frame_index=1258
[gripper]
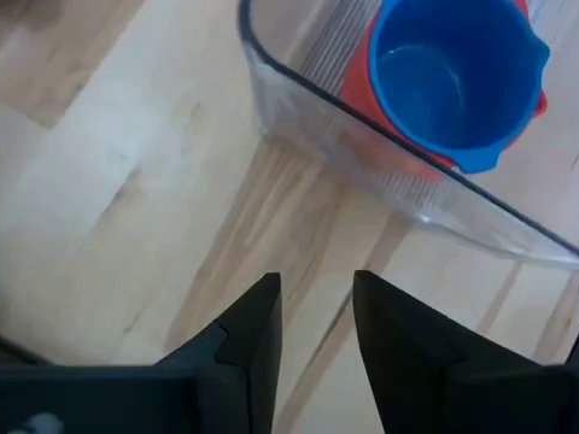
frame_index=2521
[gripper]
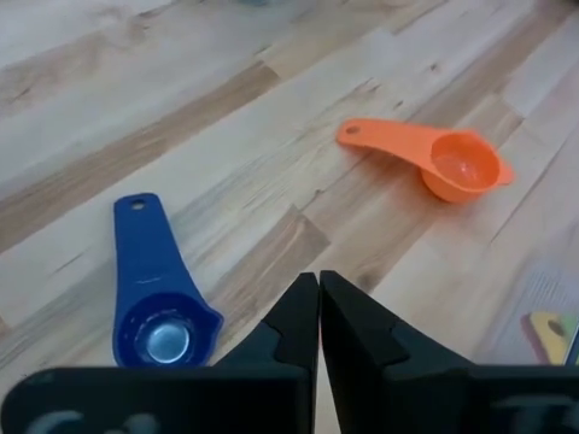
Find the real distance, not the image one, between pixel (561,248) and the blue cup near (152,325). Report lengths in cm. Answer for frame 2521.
Approximately 33cm.
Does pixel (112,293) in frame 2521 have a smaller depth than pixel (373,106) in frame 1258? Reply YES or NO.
NO.
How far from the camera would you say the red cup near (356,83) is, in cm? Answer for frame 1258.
Approximately 19cm.
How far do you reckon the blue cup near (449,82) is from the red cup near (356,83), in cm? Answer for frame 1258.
Approximately 6cm.
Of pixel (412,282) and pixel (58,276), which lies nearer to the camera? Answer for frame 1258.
Pixel (58,276).
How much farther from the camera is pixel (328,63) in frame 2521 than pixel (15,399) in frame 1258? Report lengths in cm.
34cm.
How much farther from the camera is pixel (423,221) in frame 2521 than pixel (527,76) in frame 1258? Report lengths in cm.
13cm.
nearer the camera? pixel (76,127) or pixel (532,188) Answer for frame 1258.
Pixel (76,127).
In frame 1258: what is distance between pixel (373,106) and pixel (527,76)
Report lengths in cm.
Approximately 7cm.
